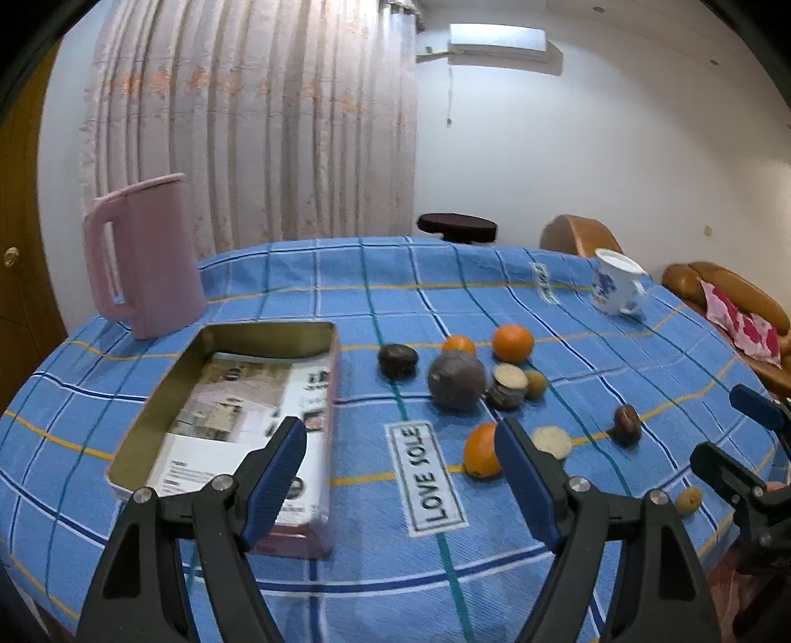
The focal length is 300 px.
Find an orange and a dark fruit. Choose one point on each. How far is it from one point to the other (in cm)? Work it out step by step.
Orange: pixel (512, 340), depth ~ 30.3 cm
Dark fruit: pixel (457, 374), depth ~ 23.2 cm
Difference in the image plane ~ 7.8 cm
Depth difference = 30.3 - 23.2 = 7.1 cm
Total distance = sqrt(difference in the image plane**2 + depth difference**2) = sqrt(7.8**2 + 7.1**2) = 10.5 cm
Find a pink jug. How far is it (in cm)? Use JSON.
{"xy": [171, 296], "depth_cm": 32.5}
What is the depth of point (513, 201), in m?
2.30
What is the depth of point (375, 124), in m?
1.72
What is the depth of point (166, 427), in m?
0.19
